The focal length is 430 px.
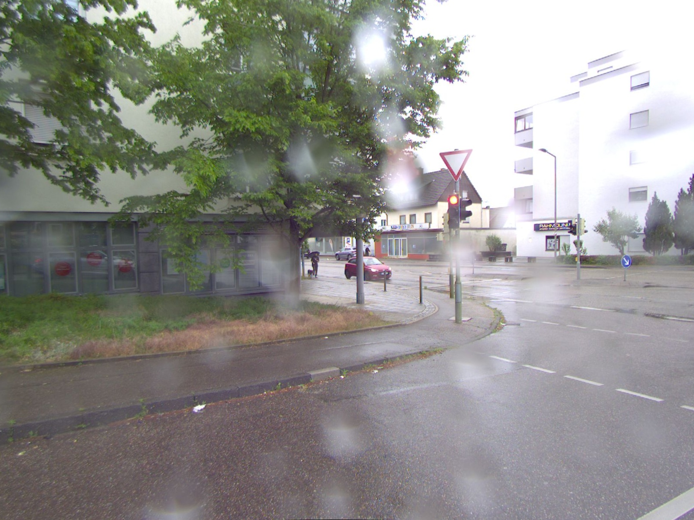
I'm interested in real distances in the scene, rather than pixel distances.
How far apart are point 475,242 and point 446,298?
3658cm

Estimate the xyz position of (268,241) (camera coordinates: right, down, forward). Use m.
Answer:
(-2.42, -0.55, 13.21)

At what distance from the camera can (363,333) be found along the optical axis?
8364 mm

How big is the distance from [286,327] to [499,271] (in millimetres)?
22155

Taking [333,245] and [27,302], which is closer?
[27,302]

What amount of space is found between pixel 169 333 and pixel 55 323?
2.01 m

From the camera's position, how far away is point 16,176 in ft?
31.3

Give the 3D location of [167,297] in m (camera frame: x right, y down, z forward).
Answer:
(-4.23, 0.86, 9.99)

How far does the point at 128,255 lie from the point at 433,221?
1708 inches

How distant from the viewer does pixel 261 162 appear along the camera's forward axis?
24.3 ft

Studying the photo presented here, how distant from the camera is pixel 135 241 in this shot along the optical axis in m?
11.1

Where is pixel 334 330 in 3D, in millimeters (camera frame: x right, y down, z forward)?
(-233, 1300, 8184)

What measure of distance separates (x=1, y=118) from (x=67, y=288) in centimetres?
571

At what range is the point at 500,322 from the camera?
11308mm

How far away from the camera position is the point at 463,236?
161ft

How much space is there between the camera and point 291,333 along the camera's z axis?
24.9 feet

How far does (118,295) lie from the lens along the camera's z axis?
9.81 m

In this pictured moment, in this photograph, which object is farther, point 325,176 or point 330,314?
point 325,176

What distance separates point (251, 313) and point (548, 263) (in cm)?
2913

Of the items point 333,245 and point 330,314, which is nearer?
point 330,314

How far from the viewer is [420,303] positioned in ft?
46.1

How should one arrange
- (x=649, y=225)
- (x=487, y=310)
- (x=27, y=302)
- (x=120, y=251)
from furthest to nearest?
(x=649, y=225) → (x=487, y=310) → (x=120, y=251) → (x=27, y=302)

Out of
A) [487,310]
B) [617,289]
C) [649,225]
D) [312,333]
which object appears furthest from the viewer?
[649,225]
